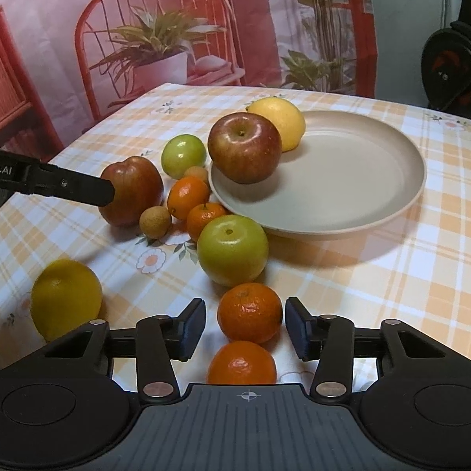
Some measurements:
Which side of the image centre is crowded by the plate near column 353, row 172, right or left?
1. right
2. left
1. right

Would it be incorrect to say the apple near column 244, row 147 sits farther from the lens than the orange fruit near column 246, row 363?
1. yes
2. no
2. no

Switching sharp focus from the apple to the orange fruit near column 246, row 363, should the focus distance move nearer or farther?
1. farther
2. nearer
2. nearer

